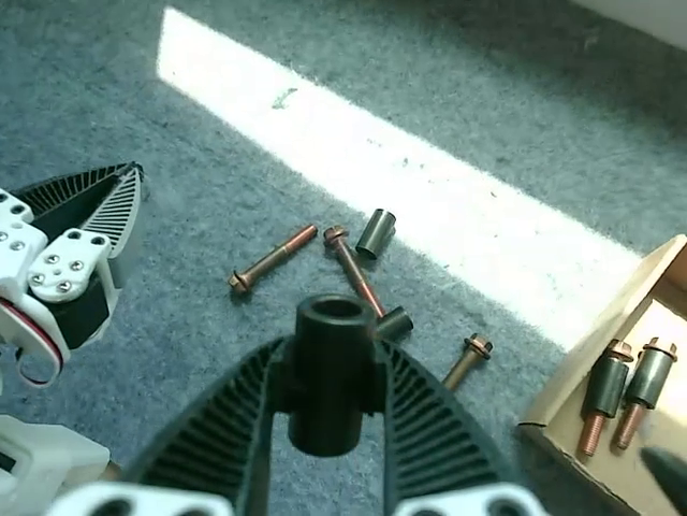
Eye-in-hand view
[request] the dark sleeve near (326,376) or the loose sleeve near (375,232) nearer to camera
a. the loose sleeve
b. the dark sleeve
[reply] b
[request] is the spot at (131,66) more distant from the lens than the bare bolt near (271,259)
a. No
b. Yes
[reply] b
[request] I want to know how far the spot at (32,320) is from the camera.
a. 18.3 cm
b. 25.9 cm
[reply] a
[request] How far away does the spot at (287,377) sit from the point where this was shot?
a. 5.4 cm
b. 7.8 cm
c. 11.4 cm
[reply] c
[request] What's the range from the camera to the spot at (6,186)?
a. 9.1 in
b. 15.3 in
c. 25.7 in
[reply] b
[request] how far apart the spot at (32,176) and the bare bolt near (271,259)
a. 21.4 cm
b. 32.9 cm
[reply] a
